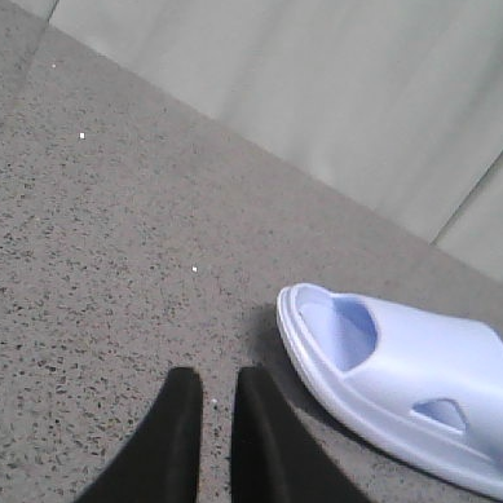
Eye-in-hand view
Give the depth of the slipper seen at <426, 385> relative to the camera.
approximately 0.306 m

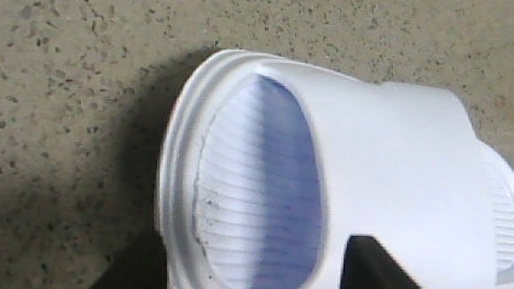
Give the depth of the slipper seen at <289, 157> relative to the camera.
approximately 0.201 m

